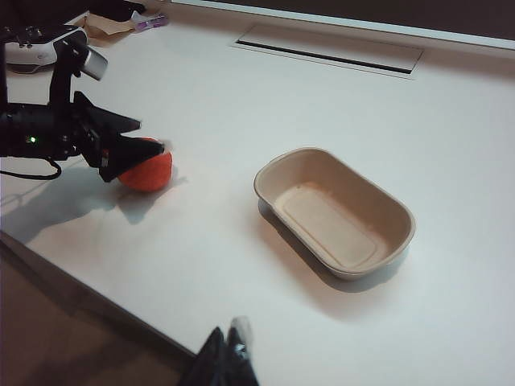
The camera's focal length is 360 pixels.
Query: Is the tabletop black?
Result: No, the tabletop is white.
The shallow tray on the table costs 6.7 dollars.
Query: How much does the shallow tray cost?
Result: 6.7 dollars
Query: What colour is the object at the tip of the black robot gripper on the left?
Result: Red-orange
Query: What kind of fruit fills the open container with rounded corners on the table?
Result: The container has no fruit in it; it is empty.
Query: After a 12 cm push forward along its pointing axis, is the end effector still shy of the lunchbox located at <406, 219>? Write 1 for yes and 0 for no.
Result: 1
